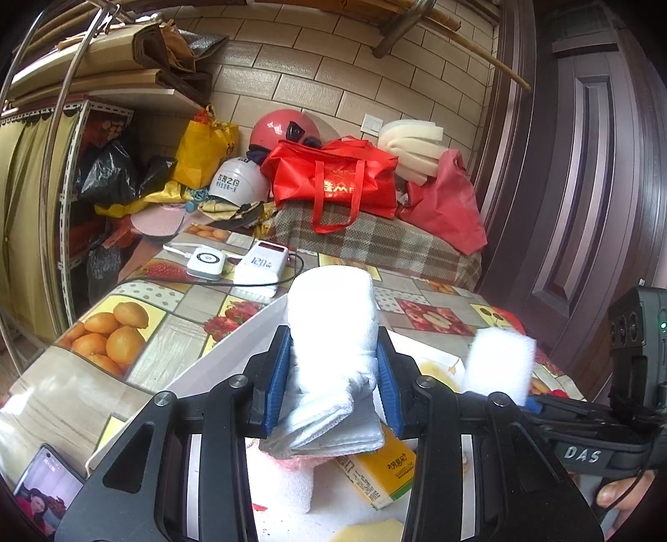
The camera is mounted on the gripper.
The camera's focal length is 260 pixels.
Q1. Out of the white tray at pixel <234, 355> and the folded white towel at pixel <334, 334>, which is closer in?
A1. The folded white towel

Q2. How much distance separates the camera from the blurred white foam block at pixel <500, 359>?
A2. ~0.137 m

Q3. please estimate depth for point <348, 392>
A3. ~0.082 m

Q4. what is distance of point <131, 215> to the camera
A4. ~0.684 m

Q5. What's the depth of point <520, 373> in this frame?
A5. ~0.128 m

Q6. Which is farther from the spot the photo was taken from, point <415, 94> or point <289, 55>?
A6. Point <415, 94>

